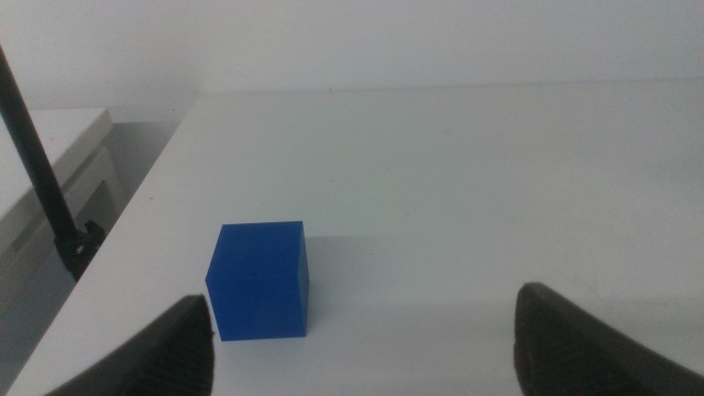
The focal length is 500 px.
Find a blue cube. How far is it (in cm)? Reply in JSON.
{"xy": [259, 279], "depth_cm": 26.8}
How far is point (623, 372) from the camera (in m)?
0.077
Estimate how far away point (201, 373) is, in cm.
10.9
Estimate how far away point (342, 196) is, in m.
0.421
